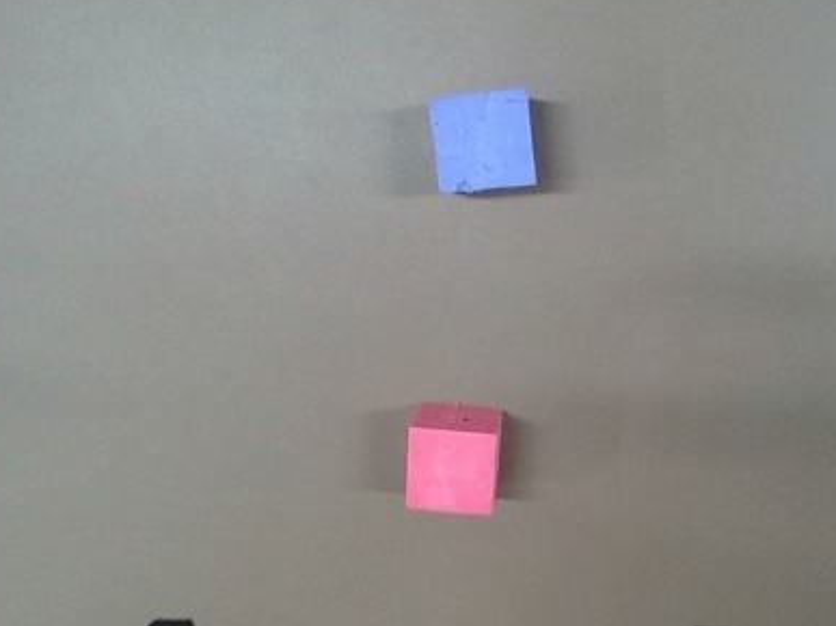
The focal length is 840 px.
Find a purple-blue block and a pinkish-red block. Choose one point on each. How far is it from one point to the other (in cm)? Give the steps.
Purple-blue block: pixel (482, 132), depth ≈ 51.8 cm
Pinkish-red block: pixel (454, 437), depth ≈ 56.2 cm
Gap in the image plane ≈ 19.3 cm
Depth gap = 56.2 - 51.8 = 4.4 cm
Straight-line distance = √(gap in the image plane² + depth gap²) = √(19.3² + 4.4²) = 19.8 cm
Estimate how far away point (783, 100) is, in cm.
55.7
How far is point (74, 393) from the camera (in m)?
0.63
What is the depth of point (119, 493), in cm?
64.7
